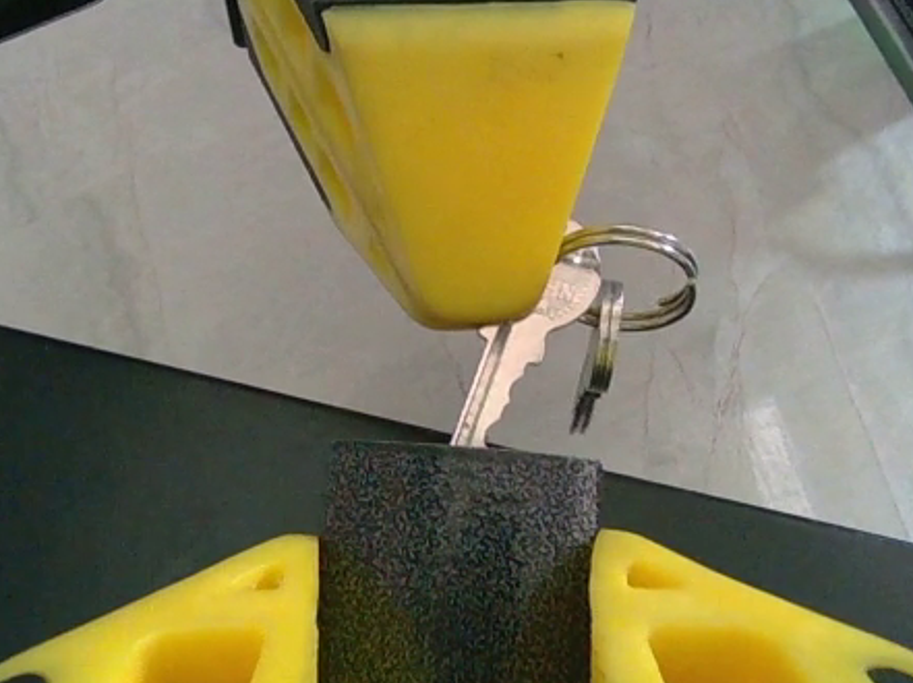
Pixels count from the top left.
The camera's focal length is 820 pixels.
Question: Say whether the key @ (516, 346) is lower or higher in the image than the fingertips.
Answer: Higher

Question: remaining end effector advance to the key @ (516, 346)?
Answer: About 2.2cm

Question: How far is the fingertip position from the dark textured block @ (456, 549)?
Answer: About 1.0cm

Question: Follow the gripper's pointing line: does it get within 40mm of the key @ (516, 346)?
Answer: Yes

